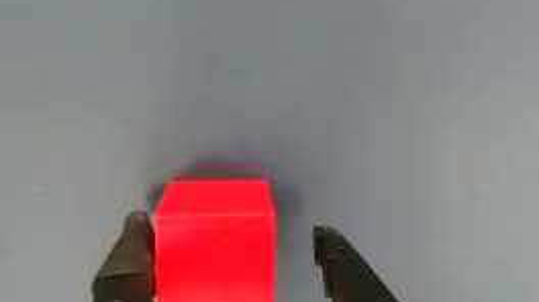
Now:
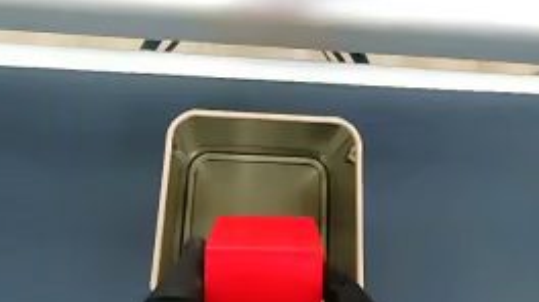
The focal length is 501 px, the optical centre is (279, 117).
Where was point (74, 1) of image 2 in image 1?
out of view
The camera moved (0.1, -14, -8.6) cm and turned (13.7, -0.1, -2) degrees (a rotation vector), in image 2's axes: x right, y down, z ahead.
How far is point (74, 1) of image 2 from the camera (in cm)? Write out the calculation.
In image 1: out of view, so can't triangulate
Depth ≈ 22.6 cm
